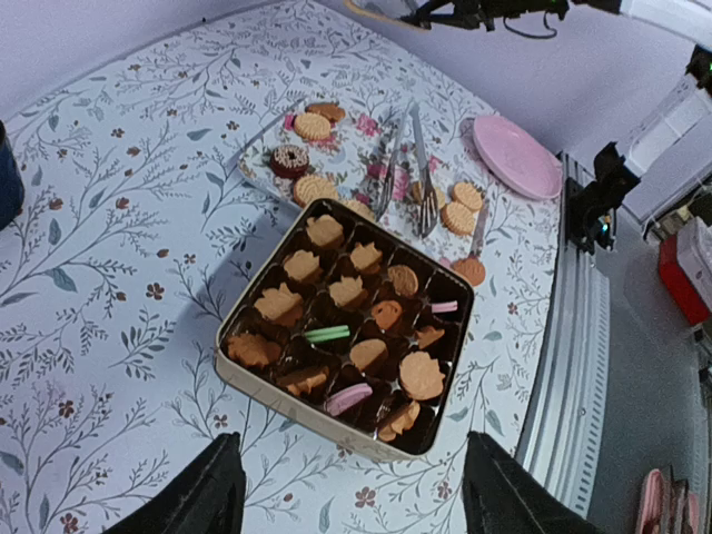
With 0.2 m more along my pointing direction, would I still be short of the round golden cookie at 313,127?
Yes
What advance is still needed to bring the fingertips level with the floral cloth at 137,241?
22.8 cm or so.
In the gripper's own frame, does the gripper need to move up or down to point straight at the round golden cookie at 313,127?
Shift up.
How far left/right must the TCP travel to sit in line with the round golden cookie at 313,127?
5.2 cm to the left, approximately.
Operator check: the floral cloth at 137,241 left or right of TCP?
It's left for the floral cloth at 137,241.
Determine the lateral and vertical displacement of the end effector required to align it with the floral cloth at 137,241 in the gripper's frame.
You'd move 20.1 cm to the left and 3.1 cm down.
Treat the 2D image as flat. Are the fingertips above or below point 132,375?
The fingertips appear below point 132,375 in the 2D image.
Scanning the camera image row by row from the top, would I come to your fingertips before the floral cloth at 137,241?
No.
